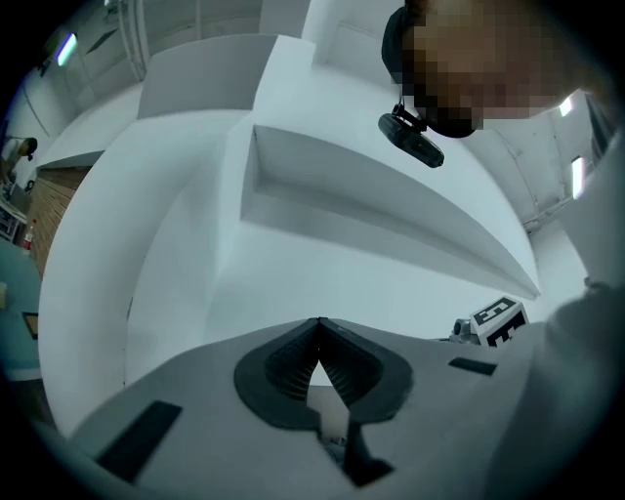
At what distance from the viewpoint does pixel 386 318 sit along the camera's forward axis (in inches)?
12.41

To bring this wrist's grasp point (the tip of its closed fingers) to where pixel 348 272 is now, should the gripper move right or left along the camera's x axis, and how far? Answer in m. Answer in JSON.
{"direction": "right", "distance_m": 0.072}

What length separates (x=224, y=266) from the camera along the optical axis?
10.90 inches

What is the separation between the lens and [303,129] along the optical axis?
0.250m

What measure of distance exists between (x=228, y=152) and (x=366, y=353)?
29.4 cm

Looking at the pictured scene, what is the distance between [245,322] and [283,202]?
28.7cm

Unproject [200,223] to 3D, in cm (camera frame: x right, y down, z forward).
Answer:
(-16.3, -3.5, 18.1)

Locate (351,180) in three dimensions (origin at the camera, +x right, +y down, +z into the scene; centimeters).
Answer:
(9.7, -17.4, 35.4)

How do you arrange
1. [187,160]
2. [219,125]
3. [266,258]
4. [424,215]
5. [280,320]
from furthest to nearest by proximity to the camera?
[424,215] → [266,258] → [280,320] → [219,125] → [187,160]

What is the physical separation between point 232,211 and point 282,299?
206mm

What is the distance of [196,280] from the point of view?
192 millimetres

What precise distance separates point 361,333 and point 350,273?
0.863 feet

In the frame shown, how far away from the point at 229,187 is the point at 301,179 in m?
0.208

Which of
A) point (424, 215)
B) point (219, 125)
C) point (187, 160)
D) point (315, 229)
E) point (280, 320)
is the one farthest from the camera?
point (424, 215)

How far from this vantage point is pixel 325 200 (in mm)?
390

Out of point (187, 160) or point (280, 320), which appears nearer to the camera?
point (187, 160)

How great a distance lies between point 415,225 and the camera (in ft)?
1.454

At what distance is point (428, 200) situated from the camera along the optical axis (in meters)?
0.344

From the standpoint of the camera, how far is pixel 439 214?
0.377 metres

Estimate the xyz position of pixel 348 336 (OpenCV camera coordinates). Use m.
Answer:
(0.020, 0.053, 0.078)

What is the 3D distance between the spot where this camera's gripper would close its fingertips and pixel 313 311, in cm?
19.6

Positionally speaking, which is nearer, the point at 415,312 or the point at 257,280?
the point at 257,280

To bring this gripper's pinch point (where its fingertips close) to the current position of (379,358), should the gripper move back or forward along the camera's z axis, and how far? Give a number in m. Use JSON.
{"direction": "back", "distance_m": 0.057}

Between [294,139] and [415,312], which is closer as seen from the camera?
[294,139]

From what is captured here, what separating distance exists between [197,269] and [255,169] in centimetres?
26.5

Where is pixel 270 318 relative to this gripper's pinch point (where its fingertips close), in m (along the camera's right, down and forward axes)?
(-0.093, 0.087, 0.156)

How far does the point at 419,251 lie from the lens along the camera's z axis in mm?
410
